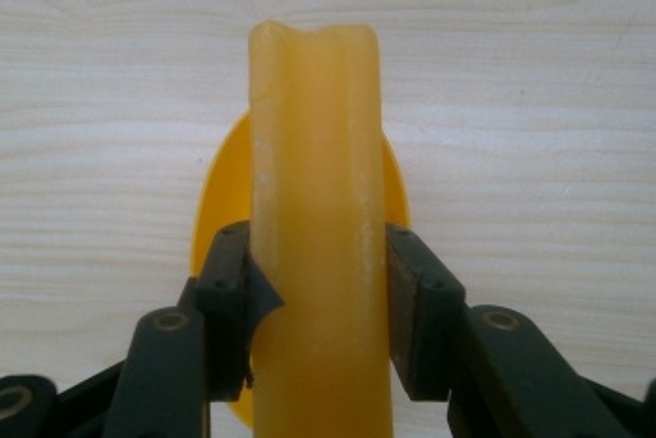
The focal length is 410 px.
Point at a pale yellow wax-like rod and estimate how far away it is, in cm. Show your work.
Position in the image: (316, 188)
Edge pixels: (250, 236), (386, 235)
Size in the image = √((386 - 250)² + (236 - 235)²) = 136 px
Real size ≈ 2.9 cm
Distance from the camera = focal length × real size / size in the image = 410 × 2.9 / 136 = 8.7 cm
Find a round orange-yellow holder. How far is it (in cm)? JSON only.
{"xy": [213, 211], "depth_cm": 15.5}
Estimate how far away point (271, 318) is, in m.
0.085
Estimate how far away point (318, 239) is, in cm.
8.4
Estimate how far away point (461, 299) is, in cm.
7.3
